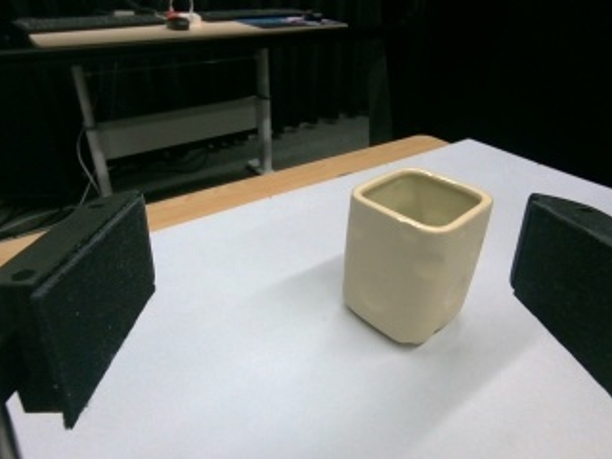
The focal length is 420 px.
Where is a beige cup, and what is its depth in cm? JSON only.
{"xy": [419, 297], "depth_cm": 28.3}
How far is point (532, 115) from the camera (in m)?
1.157
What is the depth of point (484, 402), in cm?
27.5
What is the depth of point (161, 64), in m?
2.002
